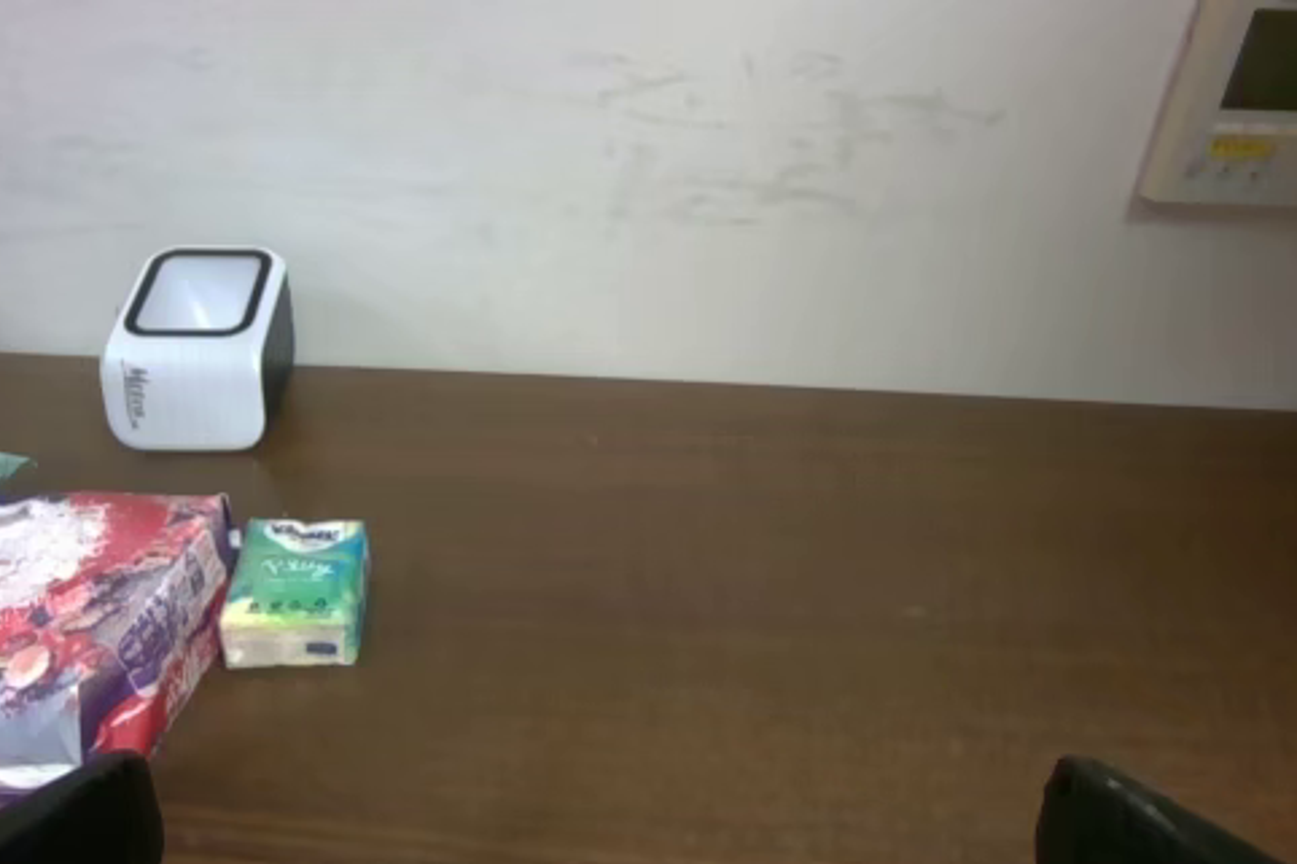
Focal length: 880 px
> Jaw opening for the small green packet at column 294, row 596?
5.2 centimeters
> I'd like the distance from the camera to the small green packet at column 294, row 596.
35.2 centimeters
